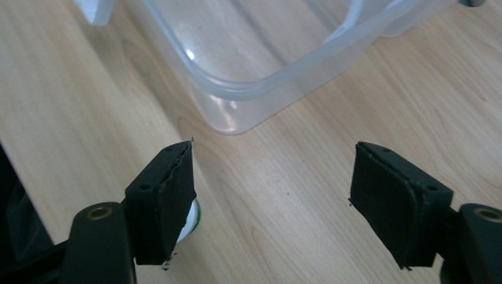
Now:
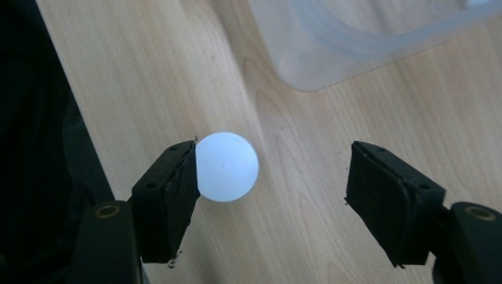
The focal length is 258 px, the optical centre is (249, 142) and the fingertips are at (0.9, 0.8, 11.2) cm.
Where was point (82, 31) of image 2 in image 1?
[27, 123]
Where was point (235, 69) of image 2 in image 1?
[171, 128]
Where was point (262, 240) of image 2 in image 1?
[224, 281]
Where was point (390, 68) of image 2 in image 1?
[303, 101]
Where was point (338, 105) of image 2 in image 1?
[267, 141]
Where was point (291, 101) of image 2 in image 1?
[226, 145]
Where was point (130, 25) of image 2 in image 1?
[72, 110]
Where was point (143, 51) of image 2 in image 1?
[87, 129]
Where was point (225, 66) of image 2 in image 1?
[162, 128]
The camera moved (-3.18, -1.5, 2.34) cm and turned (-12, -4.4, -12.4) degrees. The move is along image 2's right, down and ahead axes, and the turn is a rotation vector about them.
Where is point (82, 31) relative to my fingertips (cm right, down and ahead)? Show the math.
Match in image 1: (27, 123)
Lens distortion: small
With the camera's turn undone = (27, 123) rotated by (12, 4.4, 12.4) degrees = (63, 24)
Parallax in x = 63 − 82 = -19 px
Pixels from centre = 63 − 249 = -186 px
Depth = (focal length × move right − pixels from centre × move ahead) / parallax = (258 × (-3.18) − (-186) × 2.34) / (-19) = (-820.44 − (-435.24)) / (-19) = -385.2 / (-19) = 20.3 cm
Right of the camera ≈ -13.4 cm
Down from the camera ≈ -8.9 cm
Offset = (right, down, depth) − fingertips = (-13.4, -8.9, 20.3) − (0.9, 0.8, 11.2) = (-14.3, -9.7, 9.1) cm
Would the fingertips close on that exact spot? no
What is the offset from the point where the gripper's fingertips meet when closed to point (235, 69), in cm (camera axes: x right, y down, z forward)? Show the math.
Match in image 1: (171, 128)
Lens distortion: small
With the camera's turn undone = (171, 128) rotated by (12, 4.4, 12.4) degrees = (200, 59)
Parallax in x = 200 − 235 = -35 px
Pixels from centre = 200 − 249 = -49 px
Depth = (focal length × move right − pixels from centre × move ahead) / parallax = (258 × (-3.18) − (-49) × 2.34) / (-35) = (-820.44 − (-114.66)) / (-35) = -705.78 / (-35) = 20.2 cm
Right of the camera ≈ -1.2 cm
Down from the camera ≈ -5.8 cm
Offset = (right, down, depth) − fingertips = (-1.2, -5.8, 20.2) − (0.9, 0.8, 11.2) = (-2.1, -6.6, 9.0) cm
Would the fingertips close on that exact spot? no
